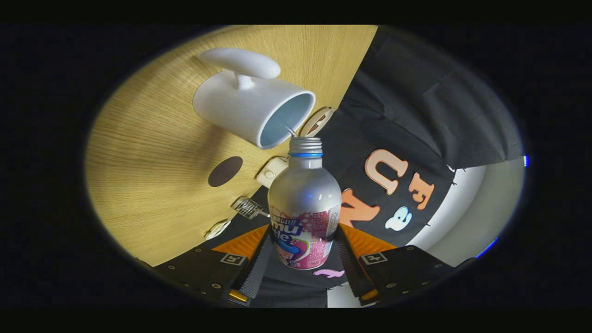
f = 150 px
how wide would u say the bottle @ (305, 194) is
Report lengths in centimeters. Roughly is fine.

about 6 centimeters

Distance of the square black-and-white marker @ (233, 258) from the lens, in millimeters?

about 68 millimeters

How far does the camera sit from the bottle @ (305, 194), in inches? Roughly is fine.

about 4 inches

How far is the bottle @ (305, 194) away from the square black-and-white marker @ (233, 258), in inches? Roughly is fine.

about 3 inches

